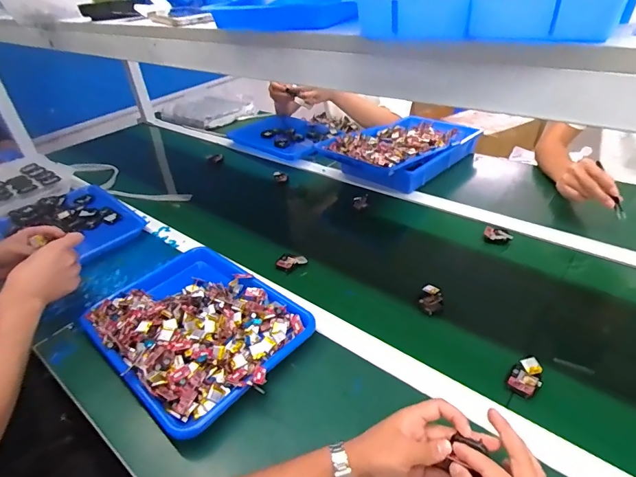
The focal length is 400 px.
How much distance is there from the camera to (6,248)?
2.215ft

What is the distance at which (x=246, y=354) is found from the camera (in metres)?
0.570

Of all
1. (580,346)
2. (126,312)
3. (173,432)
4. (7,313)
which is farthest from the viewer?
(580,346)

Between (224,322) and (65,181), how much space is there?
743 millimetres

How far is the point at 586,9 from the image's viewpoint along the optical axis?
268 millimetres

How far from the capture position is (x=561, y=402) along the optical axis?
1124mm

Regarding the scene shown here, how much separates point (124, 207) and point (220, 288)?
48.0 cm

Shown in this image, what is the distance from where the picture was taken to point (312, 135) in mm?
1238

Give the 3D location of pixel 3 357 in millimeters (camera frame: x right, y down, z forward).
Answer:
(-428, 161, 544)

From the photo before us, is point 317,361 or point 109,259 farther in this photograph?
point 109,259

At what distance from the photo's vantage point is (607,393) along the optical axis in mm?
1062

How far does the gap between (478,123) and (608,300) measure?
5.118 ft

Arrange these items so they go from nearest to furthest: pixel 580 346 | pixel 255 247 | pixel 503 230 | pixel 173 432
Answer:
pixel 173 432
pixel 503 230
pixel 255 247
pixel 580 346

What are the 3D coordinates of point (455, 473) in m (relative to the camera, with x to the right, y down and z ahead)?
(0.135, 0.229, 0.391)

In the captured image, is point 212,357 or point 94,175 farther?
point 94,175

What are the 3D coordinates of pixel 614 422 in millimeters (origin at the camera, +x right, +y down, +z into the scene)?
(771, 478, 1040)

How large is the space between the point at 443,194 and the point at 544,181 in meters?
0.231

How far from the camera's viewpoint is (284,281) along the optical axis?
73.8 centimetres

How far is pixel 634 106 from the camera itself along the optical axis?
27.3cm

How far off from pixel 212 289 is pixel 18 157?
0.944 meters

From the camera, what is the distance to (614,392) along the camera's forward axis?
1.052 m

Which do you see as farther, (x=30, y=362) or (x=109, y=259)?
(x=109, y=259)

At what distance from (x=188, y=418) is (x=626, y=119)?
54.1cm
